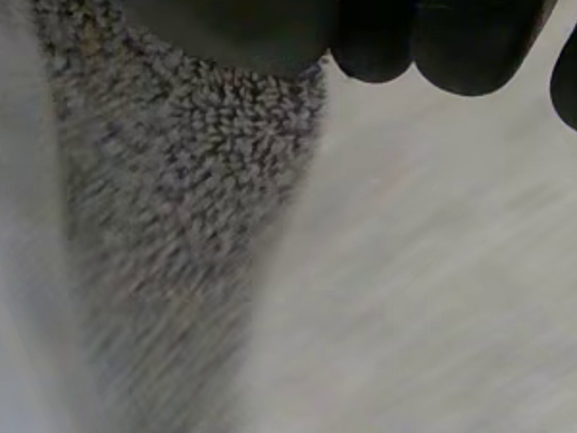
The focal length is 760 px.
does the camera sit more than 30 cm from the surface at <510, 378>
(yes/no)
Yes.

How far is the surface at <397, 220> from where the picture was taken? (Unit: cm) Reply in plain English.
The depth is 55.6 cm.

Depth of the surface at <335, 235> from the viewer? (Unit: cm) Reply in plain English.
I'd estimate 57.5 cm.

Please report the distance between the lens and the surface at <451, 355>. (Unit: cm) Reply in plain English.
53.3 cm.

